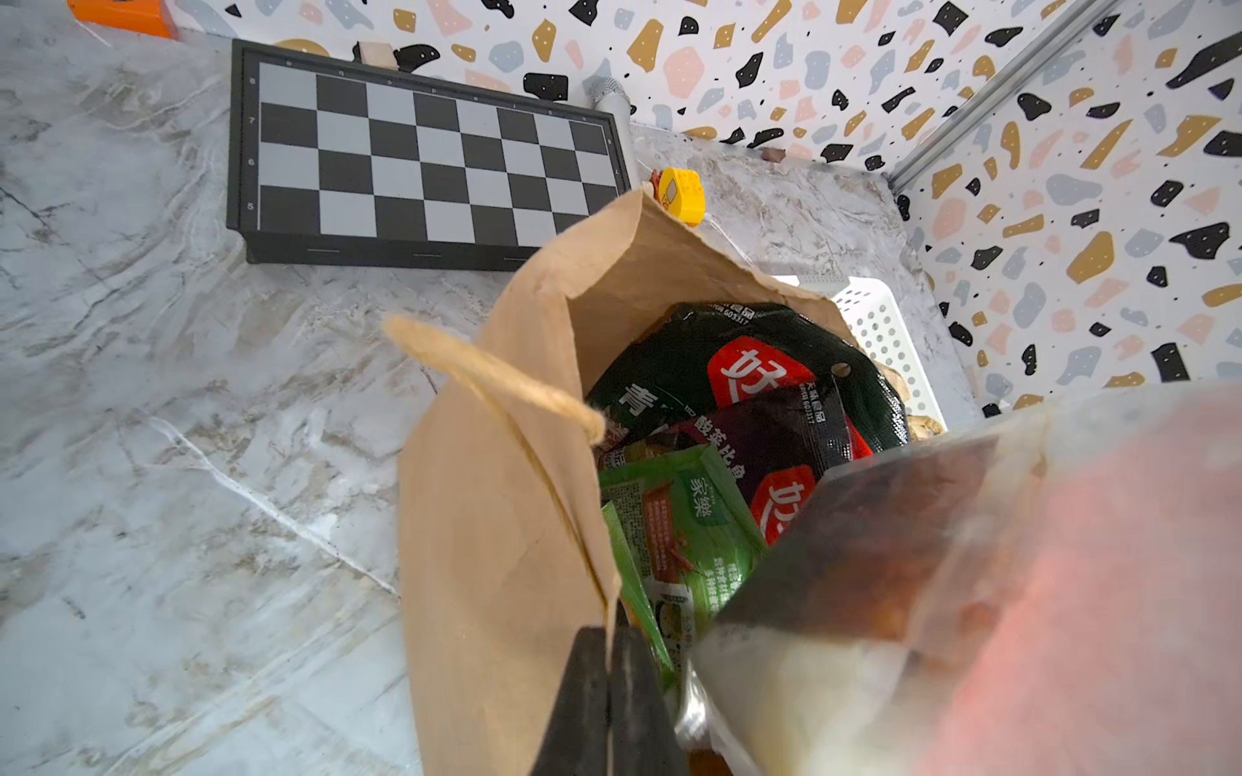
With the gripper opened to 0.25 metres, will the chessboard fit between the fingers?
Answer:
yep
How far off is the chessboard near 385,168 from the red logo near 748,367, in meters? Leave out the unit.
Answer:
0.352
